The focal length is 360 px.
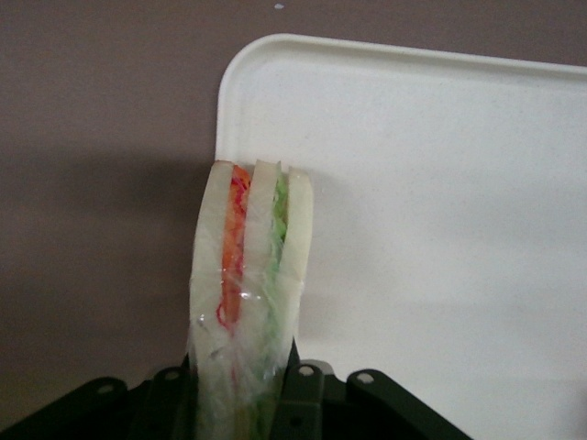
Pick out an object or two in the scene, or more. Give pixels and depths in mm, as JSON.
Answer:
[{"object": "sandwich", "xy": [260, 285], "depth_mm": 127}]

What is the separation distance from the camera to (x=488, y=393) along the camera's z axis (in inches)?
9.19

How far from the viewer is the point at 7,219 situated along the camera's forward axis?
0.669 ft

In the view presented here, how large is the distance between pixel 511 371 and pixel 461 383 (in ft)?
0.11

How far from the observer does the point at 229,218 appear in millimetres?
139

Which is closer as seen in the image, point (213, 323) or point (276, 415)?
point (276, 415)

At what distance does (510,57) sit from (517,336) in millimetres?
168

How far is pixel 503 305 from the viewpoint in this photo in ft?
0.72

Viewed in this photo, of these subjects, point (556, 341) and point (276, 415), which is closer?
point (276, 415)

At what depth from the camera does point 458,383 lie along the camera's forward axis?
23.1cm

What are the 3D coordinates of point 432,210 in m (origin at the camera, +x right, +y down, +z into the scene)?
(0.080, -0.008, 0.207)

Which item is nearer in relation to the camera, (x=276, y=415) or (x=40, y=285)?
(x=276, y=415)

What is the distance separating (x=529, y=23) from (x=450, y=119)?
62 millimetres

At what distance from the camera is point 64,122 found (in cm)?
19.4

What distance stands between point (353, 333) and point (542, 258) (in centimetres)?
12.4

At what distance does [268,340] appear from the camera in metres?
0.12

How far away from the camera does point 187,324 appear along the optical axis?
21.9 centimetres

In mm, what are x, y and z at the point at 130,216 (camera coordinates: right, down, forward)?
(-96, -5, 205)
